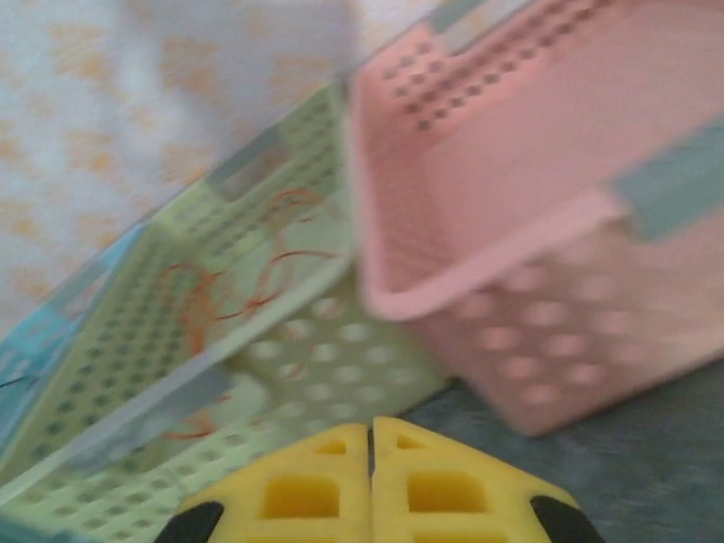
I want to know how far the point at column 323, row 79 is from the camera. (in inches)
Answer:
About 16 inches
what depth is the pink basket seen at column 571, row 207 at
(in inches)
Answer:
About 4 inches
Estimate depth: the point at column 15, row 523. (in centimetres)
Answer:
About 24 centimetres
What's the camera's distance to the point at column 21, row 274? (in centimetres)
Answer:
About 59 centimetres
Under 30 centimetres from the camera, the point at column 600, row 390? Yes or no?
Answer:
Yes
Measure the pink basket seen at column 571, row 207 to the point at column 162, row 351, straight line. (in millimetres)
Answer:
About 323 millimetres
